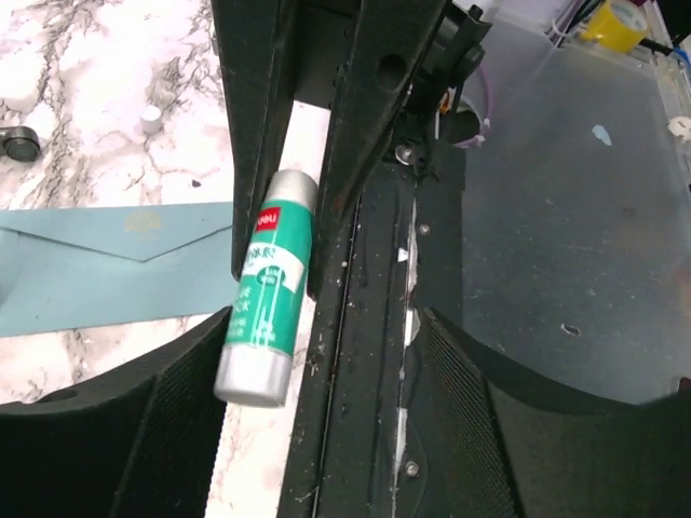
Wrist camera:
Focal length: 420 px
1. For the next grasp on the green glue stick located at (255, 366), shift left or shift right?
That's left.
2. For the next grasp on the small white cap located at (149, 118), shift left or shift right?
That's left.
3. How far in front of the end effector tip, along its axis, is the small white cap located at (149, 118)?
29.6 centimetres or so.
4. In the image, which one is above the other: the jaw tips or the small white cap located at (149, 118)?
In the image, the small white cap located at (149, 118) is above the jaw tips.
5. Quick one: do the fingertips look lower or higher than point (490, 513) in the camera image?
In the camera image, the fingertips appear higher than point (490, 513).
